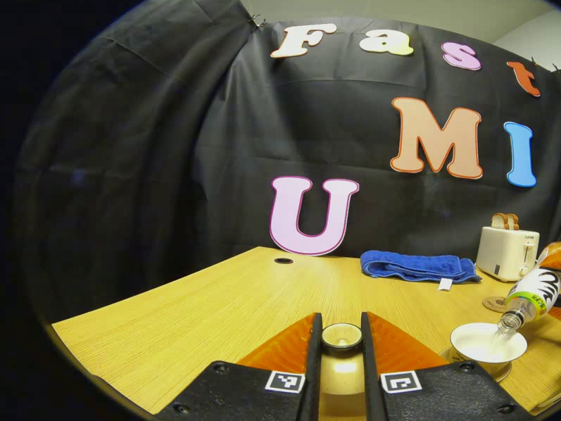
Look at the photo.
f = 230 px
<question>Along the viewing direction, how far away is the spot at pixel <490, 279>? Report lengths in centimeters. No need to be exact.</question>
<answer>43 centimeters.</answer>
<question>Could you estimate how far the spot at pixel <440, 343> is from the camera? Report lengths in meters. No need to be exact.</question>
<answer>It's roughly 0.20 meters from the lens.</answer>
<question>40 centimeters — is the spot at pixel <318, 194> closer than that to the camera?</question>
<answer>no</answer>
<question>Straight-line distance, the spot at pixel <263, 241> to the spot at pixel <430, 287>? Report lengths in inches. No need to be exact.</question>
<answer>That's roughly 27 inches.</answer>
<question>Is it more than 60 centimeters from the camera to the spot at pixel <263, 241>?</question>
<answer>yes</answer>
